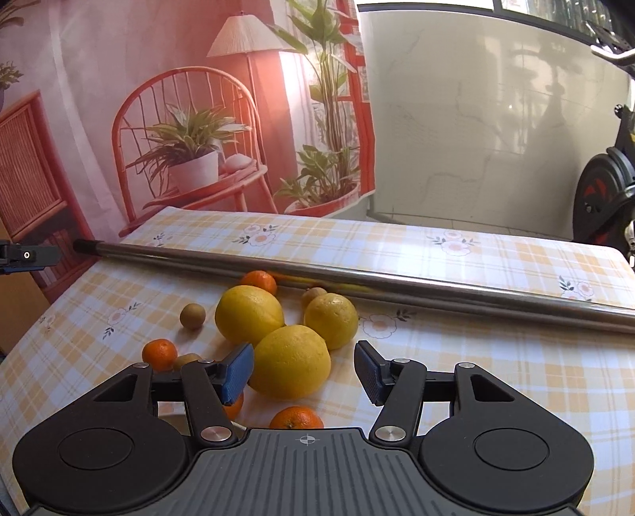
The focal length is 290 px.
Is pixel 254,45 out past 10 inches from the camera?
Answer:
yes
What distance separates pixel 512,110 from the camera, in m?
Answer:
about 0.847 meters
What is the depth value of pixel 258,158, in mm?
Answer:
about 808 millimeters
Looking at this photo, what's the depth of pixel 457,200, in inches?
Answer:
about 46.8 inches
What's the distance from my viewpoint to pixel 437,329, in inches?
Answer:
about 9.8 inches
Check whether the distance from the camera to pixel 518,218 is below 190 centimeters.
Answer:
yes
